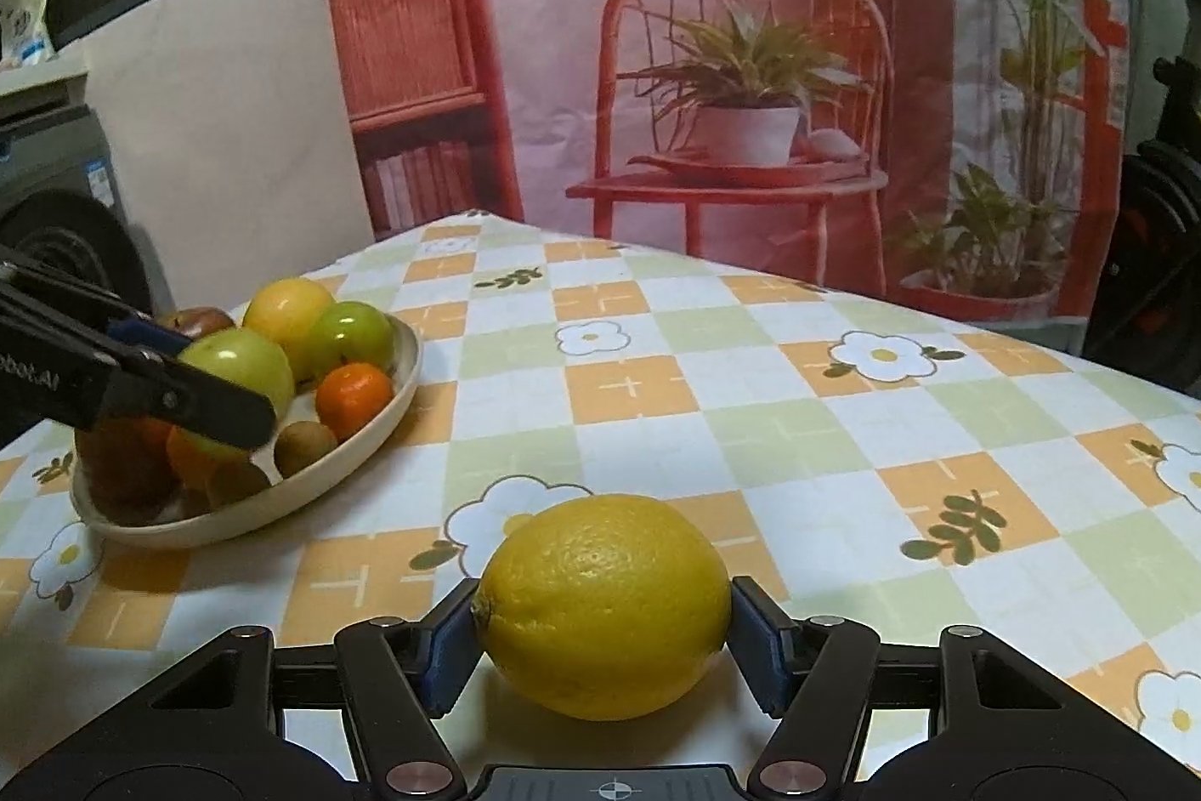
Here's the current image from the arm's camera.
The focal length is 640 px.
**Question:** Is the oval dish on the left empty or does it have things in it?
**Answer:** It's full of fruit

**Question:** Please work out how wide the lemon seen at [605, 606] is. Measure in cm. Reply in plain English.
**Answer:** Something like 5.1 cm.

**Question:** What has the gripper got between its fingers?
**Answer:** A yellow lemon

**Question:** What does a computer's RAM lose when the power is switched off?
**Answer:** The data stored in it

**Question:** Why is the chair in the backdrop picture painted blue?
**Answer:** It isn't blue; it's red

